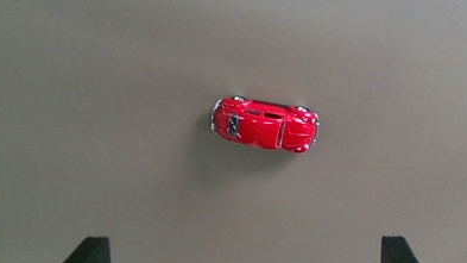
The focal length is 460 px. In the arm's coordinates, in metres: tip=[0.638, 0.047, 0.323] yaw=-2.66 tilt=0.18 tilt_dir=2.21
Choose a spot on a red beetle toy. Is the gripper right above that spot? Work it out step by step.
Red beetle toy: at (252, 123)
Spot straight below the gripper: (256, 49)
Offset right in the image ≈ -0.005 m
Offset up in the image ≈ -0.066 m
Image right, in the arm's axes = (cos(yaw), sin(yaw)) = (cos(-2.66), sin(-2.66)) = (-0.886, -0.463)
Image up, in the arm's axes = (-sin(yaw), cos(yaw)) = (0.463, -0.886)
Move = offset right · image right + offset up · image up = -0.005 · (-0.886, -0.463) + (-0.066) · (0.463, -0.886) = (-0.026, 0.061) m
Target = tip + move = (0.638, 0.047) + (-0.026, 0.061) = (0.612, 0.108) m
Distance to move = √((-0.026)² + 0.061²) = 0.066 m
Lined up (within 0.02 m)? 0.066 ≥ 0.02, so no
